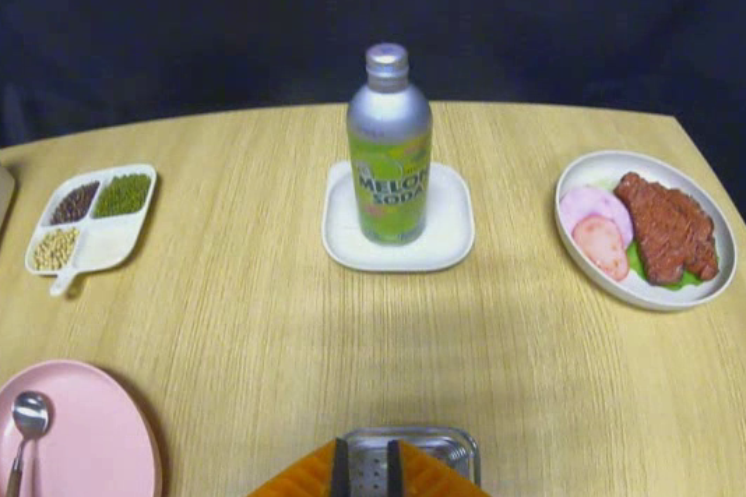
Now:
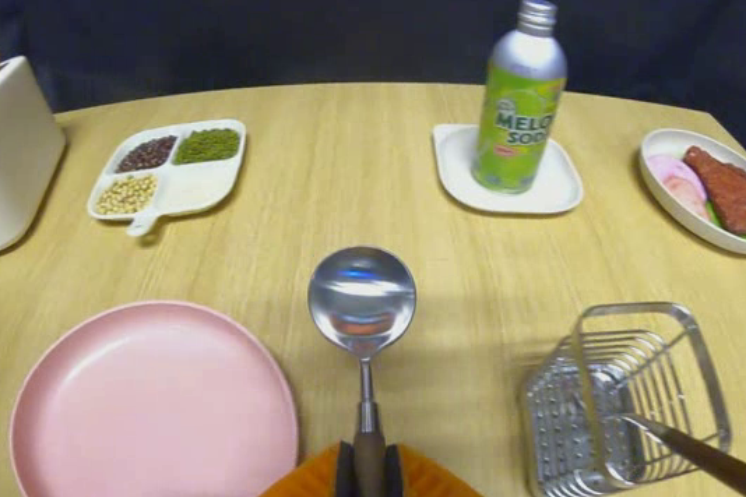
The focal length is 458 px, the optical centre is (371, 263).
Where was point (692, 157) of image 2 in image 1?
[625, 186]
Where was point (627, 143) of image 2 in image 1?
[554, 170]
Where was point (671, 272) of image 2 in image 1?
[561, 337]
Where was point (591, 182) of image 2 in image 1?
[491, 227]
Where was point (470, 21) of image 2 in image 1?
[392, 31]
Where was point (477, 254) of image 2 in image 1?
[344, 317]
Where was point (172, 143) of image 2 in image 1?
[95, 190]
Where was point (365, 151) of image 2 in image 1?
[264, 195]
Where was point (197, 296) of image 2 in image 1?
[104, 350]
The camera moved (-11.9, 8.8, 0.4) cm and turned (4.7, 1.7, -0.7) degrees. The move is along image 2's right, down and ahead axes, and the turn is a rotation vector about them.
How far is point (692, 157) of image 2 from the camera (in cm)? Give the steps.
Same point in image 1: (625, 186)
Lens distortion: too large to triangulate
Estimated depth: about 40.9 cm
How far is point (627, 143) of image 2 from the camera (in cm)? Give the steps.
Same point in image 1: (554, 170)
Lens distortion: too large to triangulate
Estimated depth: about 47.0 cm
